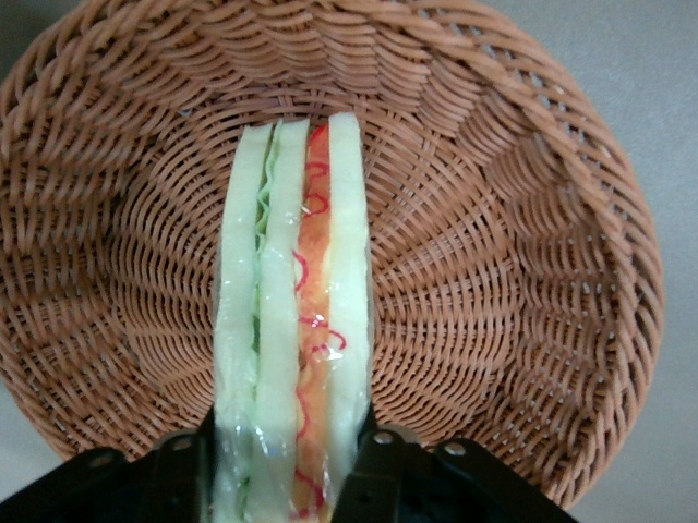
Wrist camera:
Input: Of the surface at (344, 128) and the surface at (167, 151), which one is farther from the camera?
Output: surface at (167, 151)
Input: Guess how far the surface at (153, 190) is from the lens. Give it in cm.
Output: 20.7
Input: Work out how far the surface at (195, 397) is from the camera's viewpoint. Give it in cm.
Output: 25.0
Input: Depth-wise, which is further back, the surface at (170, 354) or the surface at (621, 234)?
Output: surface at (170, 354)
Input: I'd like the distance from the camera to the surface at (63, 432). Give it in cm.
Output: 22.1
